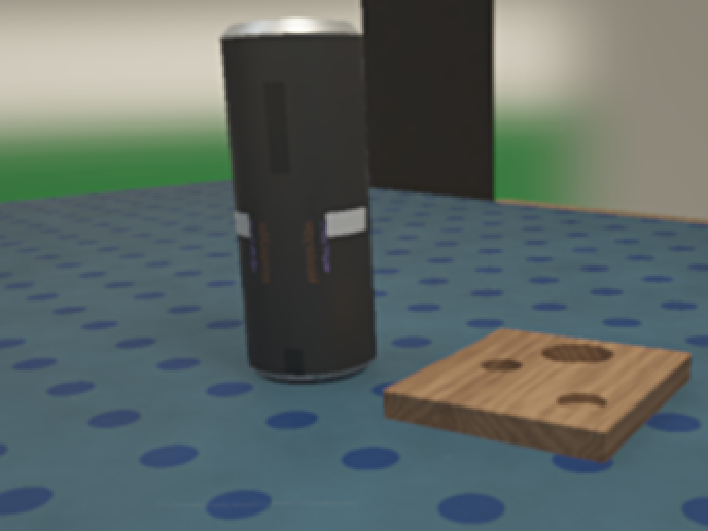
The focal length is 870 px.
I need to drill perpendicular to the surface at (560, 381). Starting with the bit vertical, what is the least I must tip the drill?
Roughly 0°.
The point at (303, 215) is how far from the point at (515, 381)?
Roughly 9.8 cm.
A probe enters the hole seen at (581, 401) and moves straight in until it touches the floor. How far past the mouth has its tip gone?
Roughly 0.4 cm.
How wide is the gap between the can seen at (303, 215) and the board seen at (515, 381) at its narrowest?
Roughly 3.2 cm.
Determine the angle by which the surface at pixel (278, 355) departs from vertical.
Roughly 0°.
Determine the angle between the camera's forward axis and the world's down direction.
Roughly 79°.
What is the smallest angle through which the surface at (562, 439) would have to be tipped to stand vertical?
Roughly 0°.
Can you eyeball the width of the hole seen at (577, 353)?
Roughly 2.8 cm.
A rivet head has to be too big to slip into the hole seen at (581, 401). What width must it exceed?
Roughly 1.6 cm.
